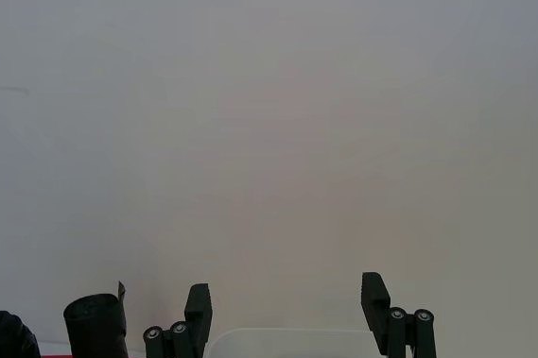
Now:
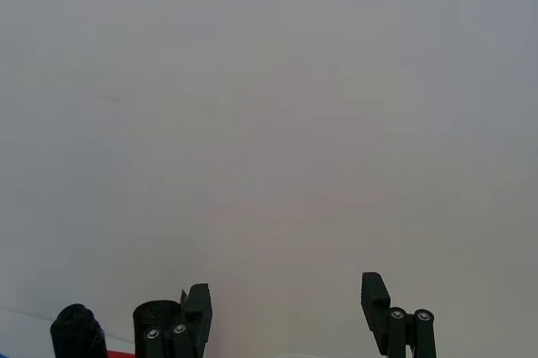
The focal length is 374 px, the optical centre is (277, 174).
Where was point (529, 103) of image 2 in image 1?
[435, 61]
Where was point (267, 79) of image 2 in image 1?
[183, 56]
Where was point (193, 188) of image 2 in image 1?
[121, 177]
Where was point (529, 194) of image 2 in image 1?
[444, 148]
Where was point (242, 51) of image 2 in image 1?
[153, 28]
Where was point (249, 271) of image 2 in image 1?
[189, 255]
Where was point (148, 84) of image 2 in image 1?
[58, 71]
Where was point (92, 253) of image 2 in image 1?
[21, 258]
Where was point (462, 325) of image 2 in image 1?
[397, 279]
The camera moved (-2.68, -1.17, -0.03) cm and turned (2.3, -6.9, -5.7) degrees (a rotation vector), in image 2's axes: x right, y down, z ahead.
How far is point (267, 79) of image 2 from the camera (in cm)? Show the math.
Same point in image 1: (183, 56)
Lens distortion: small
With the camera's turn undone = (183, 56) rotated by (-2.3, 6.9, 5.7) degrees = (241, 68)
Disparity in x = 241 - 267 = -26 px
Pixels from centre = 241 - 277 = -36 px
Depth = (focal length × move right - pixels from centre × move ahead) / disparity = (374 × (-2.68) - (-36) × (-0.03)) / (-26) = (-1002.32 - 1.08) / (-26) = -1003.4 / (-26) = 38.6 cm
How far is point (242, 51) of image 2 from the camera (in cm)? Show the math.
Same point in image 1: (153, 28)
Lens distortion: small
With the camera's turn undone = (153, 28) rotated by (-2.3, 6.9, 5.7) degrees = (216, 40)
Disparity in x = 216 - 242 = -26 px
Pixels from centre = 216 - 277 = -61 px
Depth = (focal length × move right - pixels from centre × move ahead) / disparity = (374 × (-2.68) - (-61) × (-0.03)) / (-26) = (-1002.32 - 1.83) / (-26) = -1004.15 / (-26) = 38.6 cm
